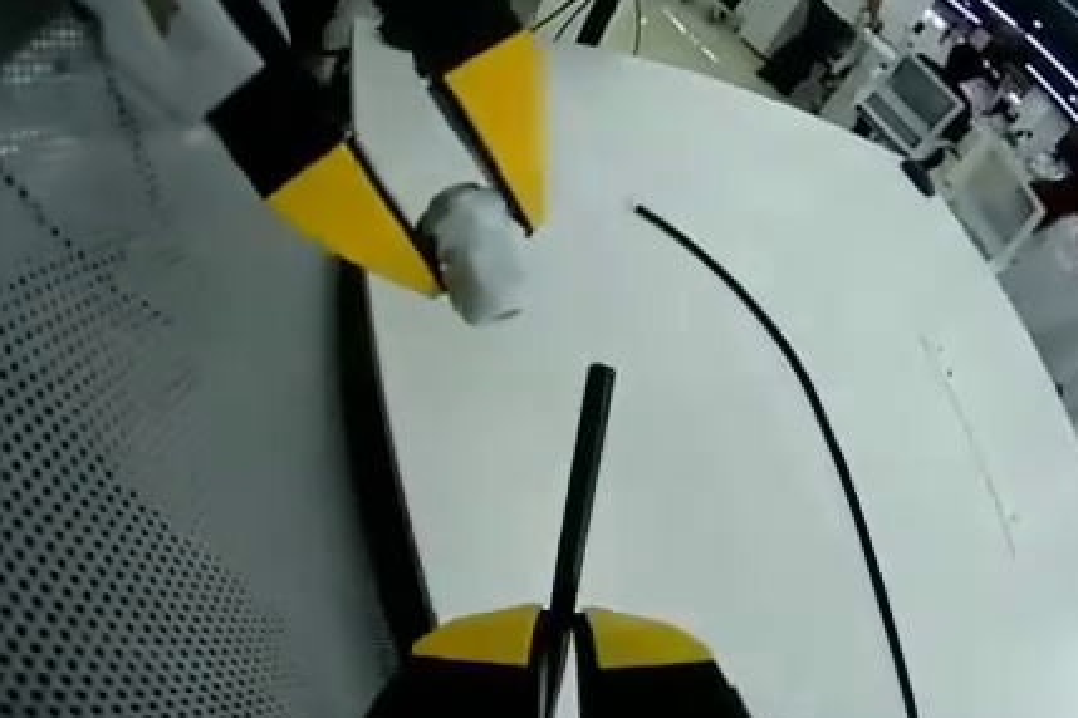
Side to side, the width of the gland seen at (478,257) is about 2.0 centimeters.
